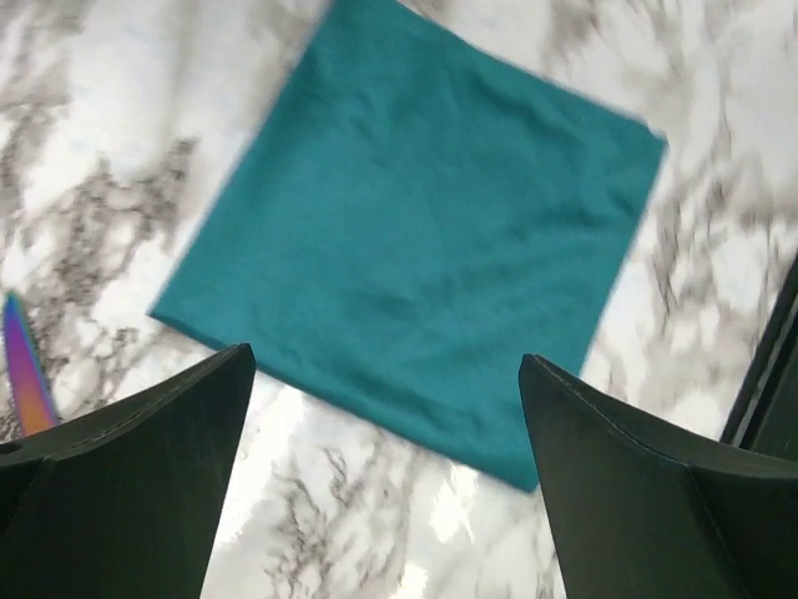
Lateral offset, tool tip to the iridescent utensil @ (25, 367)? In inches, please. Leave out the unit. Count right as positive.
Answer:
-8.3
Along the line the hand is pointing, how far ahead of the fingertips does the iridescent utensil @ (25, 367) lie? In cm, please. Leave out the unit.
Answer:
7.0
